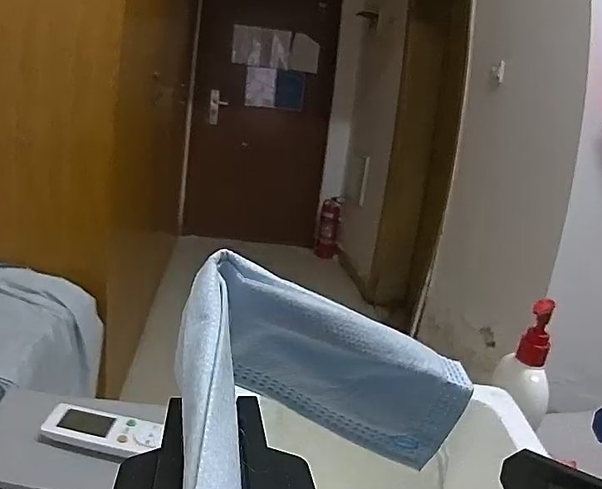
Operator: How far is the white foam box at pixel (498, 433) from me, looking through this camera in feet? Format: JSON
Robot: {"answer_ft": 0.9}
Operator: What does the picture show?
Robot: A gripper holds a light blue face mask over a white container, with a remote control and a pump bottle nearby and a dark door in the background.
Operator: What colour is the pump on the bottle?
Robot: Red
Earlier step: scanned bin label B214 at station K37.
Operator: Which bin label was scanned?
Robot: The scanned bin label was B214.
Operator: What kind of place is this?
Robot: A room with an entryway
